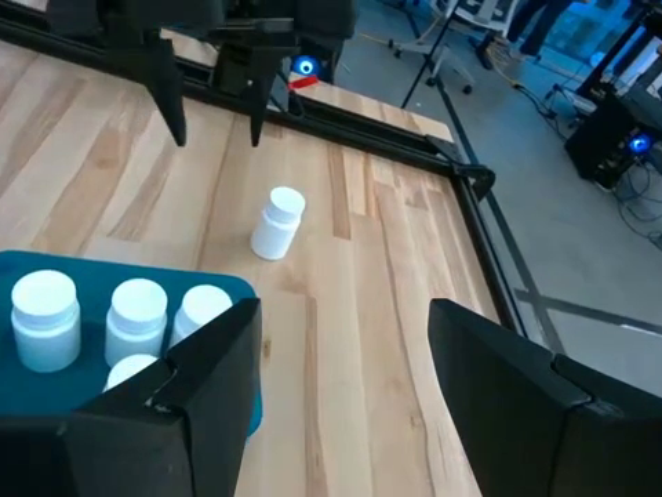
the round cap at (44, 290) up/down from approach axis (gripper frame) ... down: 7.1 cm
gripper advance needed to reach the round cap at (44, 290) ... 16.1 cm
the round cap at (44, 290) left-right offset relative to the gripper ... left: 18.2 cm
